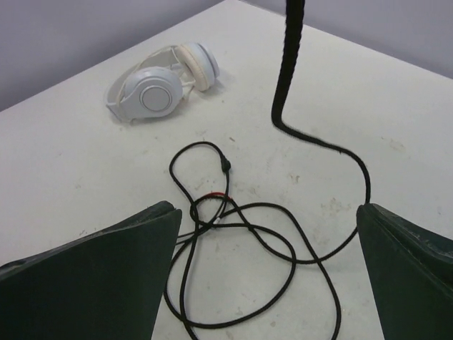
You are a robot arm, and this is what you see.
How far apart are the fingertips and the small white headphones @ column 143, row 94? about 16.2 in
